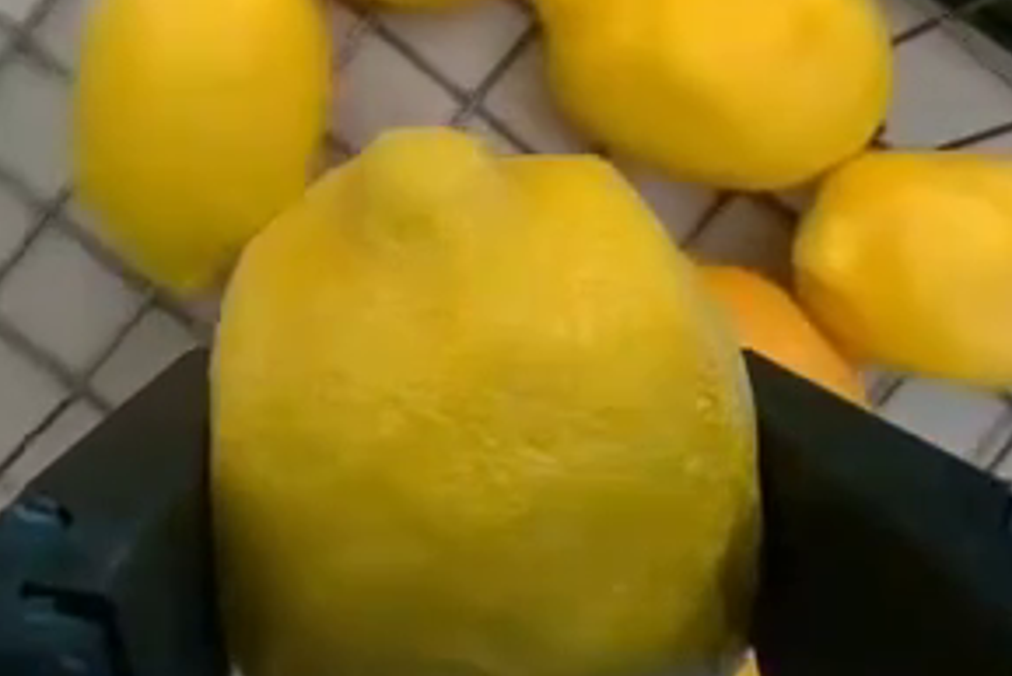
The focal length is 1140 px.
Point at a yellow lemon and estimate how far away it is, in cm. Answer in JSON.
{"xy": [201, 82], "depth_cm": 20.3}
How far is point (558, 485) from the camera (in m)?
0.078
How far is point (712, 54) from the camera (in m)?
0.206
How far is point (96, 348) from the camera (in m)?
0.245
